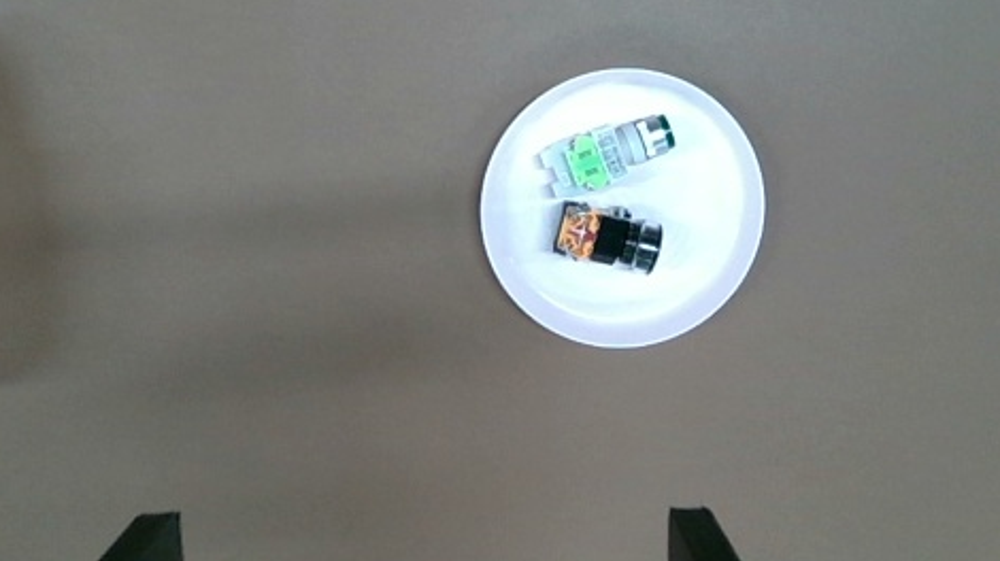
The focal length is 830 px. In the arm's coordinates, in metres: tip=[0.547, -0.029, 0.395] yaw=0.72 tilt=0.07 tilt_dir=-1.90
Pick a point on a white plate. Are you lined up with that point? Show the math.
White plate: at (703, 190)
Spot straight below the gripper: (491, 229)
Error right in the picture ≈ 0.140 m
Error up in the picture ≈ 0.023 m
Picture right, in the arm's axes = (cos(yaw), sin(yaw)) = (cos(0.72), sin(0.72)) = (0.752, 0.659)
Picture up, in the arm's axes = (-sin(yaw), cos(yaw)) = (-0.659, 0.752)
Move = error right * picture right + error up * picture up = 0.140 * (0.752, 0.659) + 0.023 * (-0.659, 0.752) = (0.090, 0.110) m
New position = tip + move = (0.547, -0.029) + (0.090, 0.110) = (0.637, 0.081) m
Distance to move = sqrt(0.090^2 + 0.110^2) = 0.142 m
Lined up (within 0.02 m)? 0.142 >= 0.02, so no
